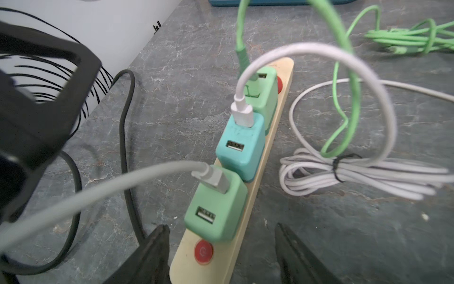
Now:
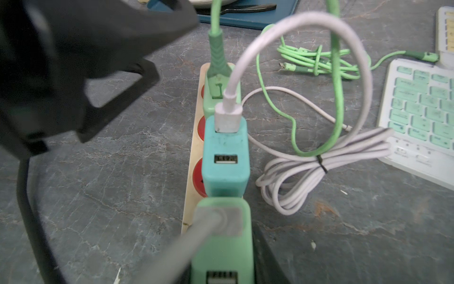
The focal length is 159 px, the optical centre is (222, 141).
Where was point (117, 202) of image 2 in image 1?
hidden
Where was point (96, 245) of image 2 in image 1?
hidden
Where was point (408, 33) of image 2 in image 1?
out of view
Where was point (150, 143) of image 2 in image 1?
hidden
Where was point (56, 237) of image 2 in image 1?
[170, 196]
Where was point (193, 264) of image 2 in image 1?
moved
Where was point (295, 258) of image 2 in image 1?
[404, 227]
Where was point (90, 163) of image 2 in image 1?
[184, 139]
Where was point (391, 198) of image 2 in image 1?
out of view
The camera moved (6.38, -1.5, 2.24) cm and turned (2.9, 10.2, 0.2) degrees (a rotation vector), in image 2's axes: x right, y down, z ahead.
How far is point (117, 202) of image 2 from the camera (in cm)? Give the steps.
In image 1: hidden, so can't triangulate
Estimated depth: about 16.1 cm
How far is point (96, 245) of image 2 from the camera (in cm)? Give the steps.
In image 1: hidden, so can't triangulate
Estimated depth: about 14.4 cm
